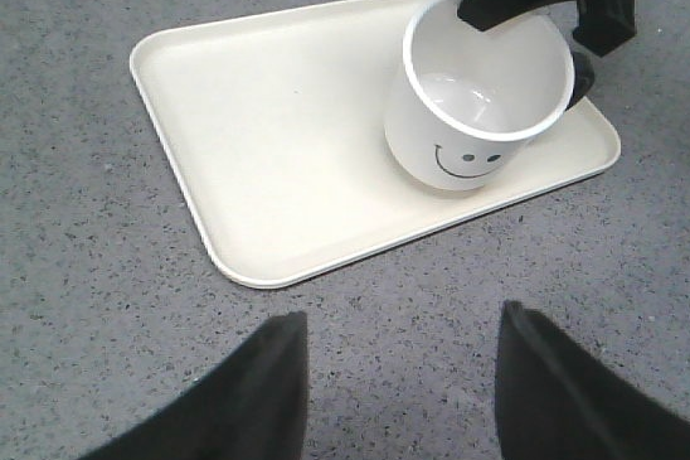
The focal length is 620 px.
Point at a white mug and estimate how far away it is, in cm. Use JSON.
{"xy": [476, 93], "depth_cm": 40.0}
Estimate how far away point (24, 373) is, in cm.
29.6
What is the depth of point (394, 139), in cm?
36.6
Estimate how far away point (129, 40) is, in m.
0.443
